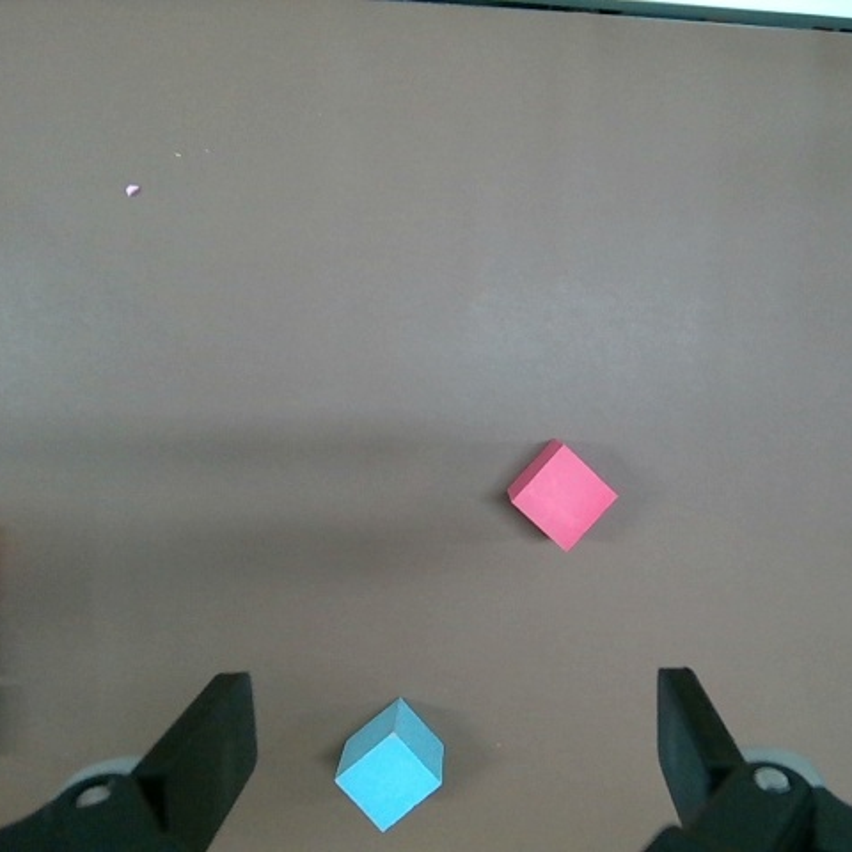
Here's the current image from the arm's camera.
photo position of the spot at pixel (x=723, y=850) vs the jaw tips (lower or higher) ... lower
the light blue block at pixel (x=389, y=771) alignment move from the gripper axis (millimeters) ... 75 to the left, 250 down
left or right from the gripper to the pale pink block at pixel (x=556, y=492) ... right
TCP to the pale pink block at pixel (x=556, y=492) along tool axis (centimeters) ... 36.0
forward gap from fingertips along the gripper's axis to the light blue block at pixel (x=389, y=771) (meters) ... 0.345
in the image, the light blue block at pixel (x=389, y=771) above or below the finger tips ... below
